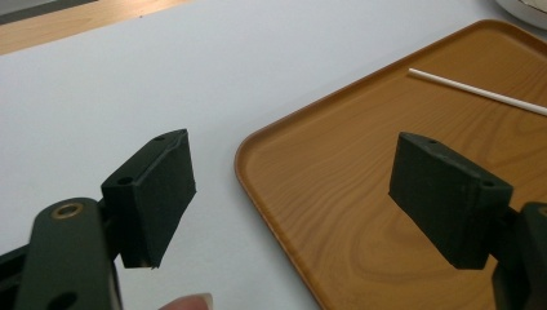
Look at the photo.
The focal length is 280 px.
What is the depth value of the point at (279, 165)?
Roughly 0.231 m from the viewpoint.

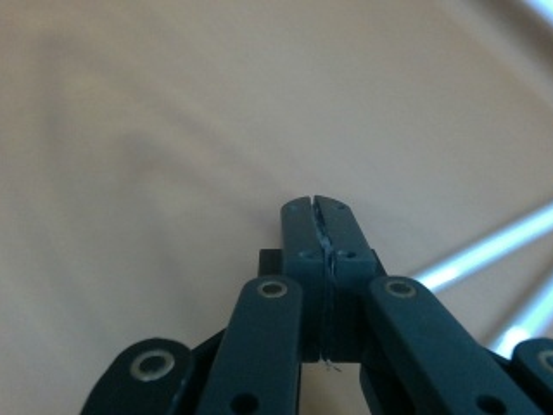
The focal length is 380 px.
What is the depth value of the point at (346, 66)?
Roughly 0.126 m from the viewpoint.

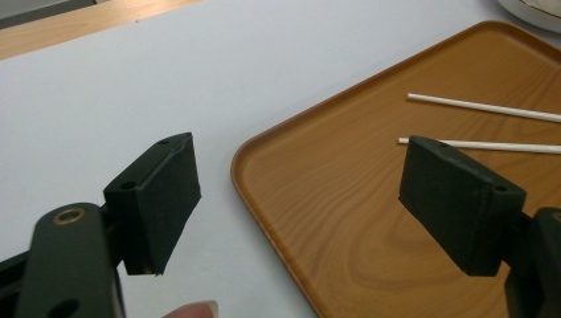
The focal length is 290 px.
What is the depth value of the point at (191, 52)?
Roughly 0.312 m from the viewpoint.

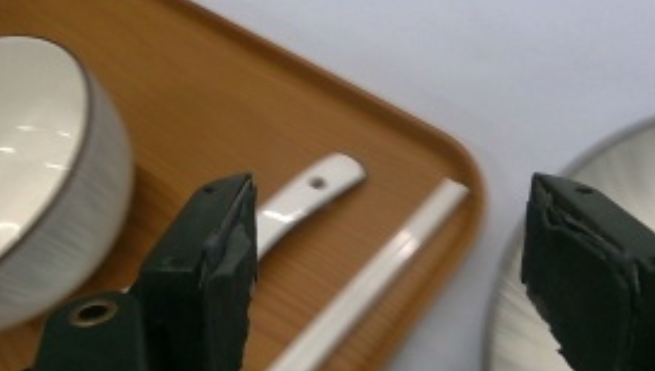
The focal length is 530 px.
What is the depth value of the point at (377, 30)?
Roughly 0.259 m from the viewpoint.

